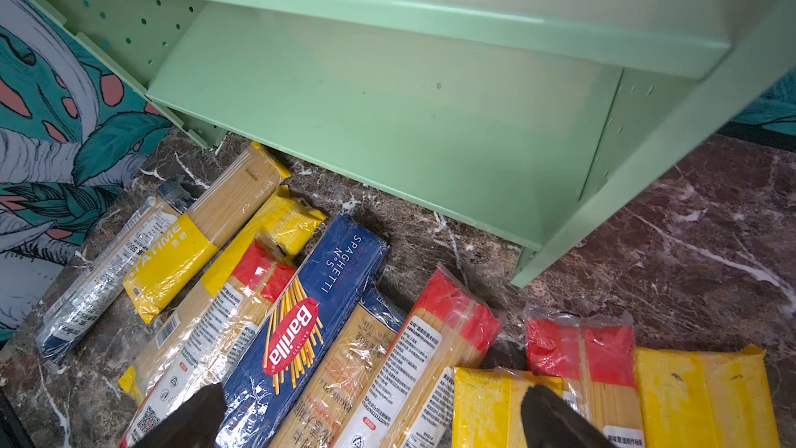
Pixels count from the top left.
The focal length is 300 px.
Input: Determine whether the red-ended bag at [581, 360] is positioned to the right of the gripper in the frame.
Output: Yes
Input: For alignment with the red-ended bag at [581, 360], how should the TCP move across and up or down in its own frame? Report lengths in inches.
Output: Right 7.3 in / down 4.9 in
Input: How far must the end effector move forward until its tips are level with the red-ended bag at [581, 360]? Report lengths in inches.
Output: 4.8 in
